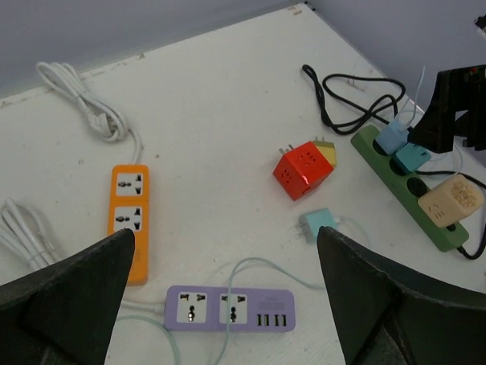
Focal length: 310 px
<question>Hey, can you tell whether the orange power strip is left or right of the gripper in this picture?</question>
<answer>left</answer>
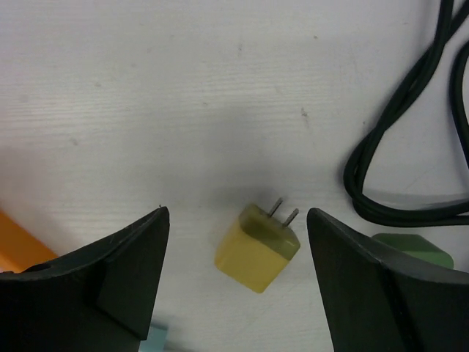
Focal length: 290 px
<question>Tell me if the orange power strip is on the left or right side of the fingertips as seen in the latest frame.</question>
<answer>left</answer>
